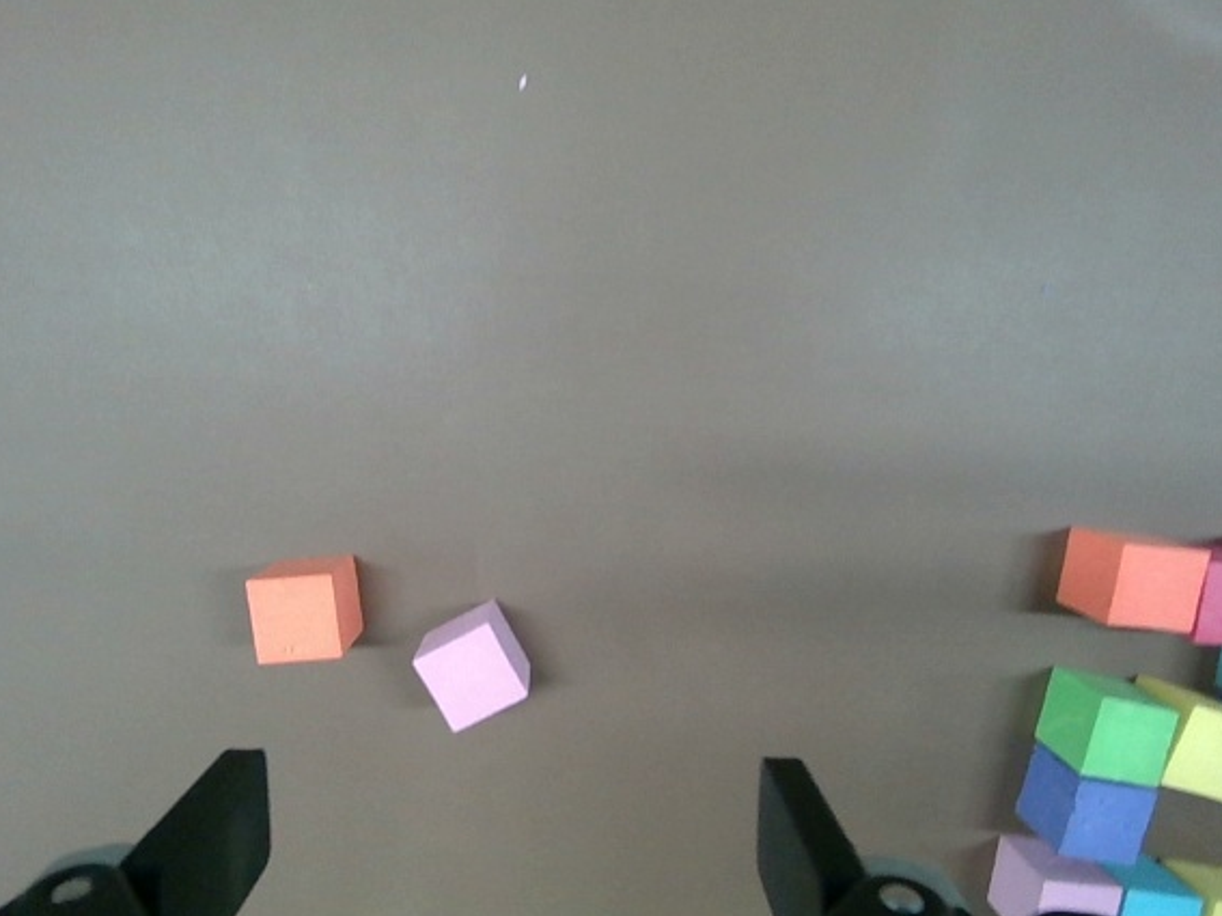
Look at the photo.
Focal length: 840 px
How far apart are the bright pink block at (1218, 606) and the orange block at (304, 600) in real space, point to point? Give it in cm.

64.0 centimeters.

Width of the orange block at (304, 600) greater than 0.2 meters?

No.

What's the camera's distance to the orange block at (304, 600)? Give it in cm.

57.4 centimeters.

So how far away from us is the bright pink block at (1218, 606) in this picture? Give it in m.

0.584 meters.

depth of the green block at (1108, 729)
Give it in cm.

59.6 centimeters.

